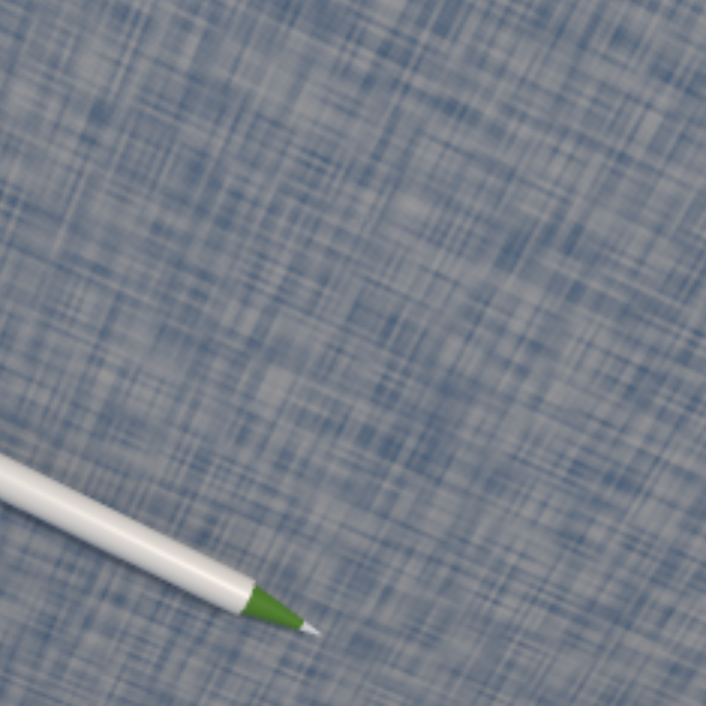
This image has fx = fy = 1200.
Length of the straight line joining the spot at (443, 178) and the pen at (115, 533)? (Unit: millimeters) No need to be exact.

95 mm

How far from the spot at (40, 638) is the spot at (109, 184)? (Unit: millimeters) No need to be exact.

98 mm

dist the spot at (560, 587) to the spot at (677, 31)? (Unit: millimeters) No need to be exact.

112 mm

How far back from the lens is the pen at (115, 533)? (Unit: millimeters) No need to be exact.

241 mm

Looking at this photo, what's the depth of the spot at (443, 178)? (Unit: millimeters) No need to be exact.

244 mm

